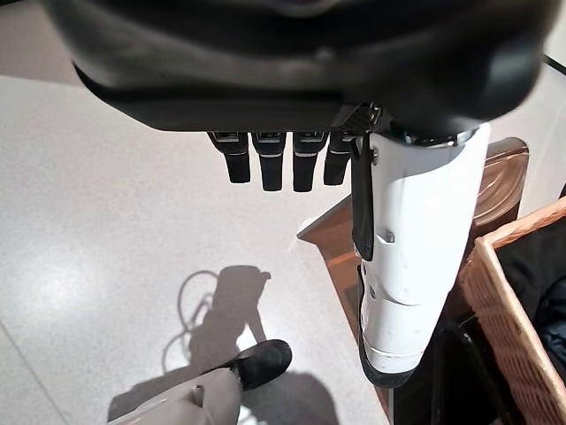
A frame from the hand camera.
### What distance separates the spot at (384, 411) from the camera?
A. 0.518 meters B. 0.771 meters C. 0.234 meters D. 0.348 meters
A

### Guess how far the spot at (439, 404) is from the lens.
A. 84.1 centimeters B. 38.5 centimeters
B

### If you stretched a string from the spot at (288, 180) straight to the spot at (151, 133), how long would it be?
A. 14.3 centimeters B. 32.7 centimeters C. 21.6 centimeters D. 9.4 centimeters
B

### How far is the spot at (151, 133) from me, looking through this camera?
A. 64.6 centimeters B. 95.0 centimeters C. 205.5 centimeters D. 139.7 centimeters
A

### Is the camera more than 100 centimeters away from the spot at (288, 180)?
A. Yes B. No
B

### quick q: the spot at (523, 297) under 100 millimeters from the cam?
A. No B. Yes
A

